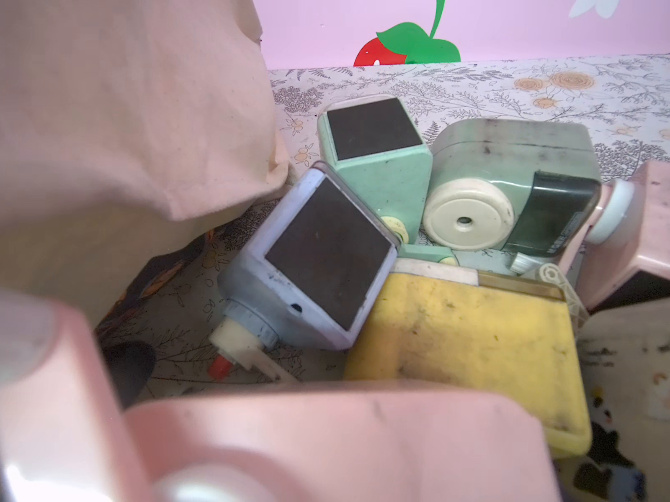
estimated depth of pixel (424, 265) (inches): 5.4
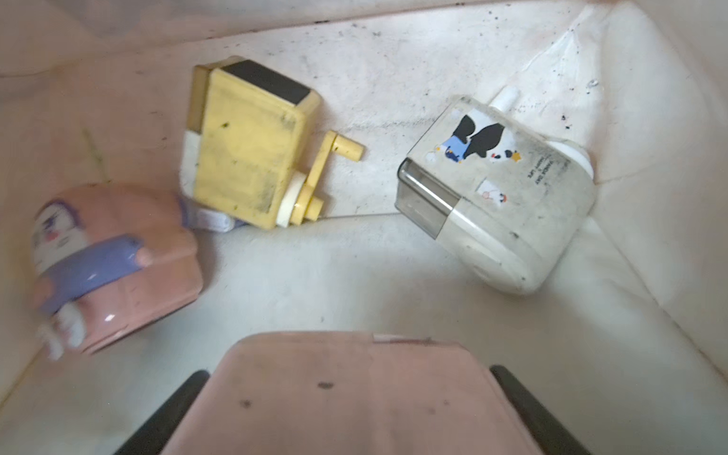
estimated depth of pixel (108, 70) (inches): 7.3
